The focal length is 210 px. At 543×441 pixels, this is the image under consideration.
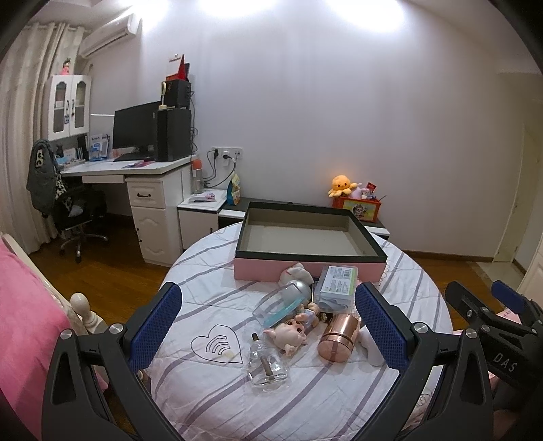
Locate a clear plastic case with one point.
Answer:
(338, 283)

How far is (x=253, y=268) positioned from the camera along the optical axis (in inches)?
13.76

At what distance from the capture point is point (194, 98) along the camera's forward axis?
1377mm

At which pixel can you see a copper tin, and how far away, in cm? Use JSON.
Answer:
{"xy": [338, 336], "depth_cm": 21.5}

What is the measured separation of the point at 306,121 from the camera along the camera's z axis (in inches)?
54.70

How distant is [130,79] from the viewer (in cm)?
130.2

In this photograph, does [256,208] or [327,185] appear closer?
[256,208]

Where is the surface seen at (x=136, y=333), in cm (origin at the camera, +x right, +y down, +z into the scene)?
(-5.0, 4.3, 6.1)

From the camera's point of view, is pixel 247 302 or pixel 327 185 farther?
pixel 327 185

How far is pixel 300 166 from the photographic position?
1.538 metres

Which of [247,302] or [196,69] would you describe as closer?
[247,302]

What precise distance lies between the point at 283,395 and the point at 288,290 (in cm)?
15.2

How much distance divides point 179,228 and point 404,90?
2067 millimetres

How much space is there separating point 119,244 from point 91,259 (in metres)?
0.329

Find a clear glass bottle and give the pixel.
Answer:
(266,365)

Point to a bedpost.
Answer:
[81,305]

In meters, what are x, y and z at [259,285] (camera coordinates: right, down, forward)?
(-0.011, 0.107, 0.351)

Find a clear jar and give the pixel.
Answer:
(280, 302)

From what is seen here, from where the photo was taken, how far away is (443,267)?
1.576m

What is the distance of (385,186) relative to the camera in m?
1.511

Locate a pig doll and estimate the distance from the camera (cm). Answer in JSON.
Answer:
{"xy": [288, 334], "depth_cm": 22.9}

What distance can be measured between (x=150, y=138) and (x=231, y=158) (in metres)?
0.691

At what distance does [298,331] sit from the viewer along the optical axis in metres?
0.240
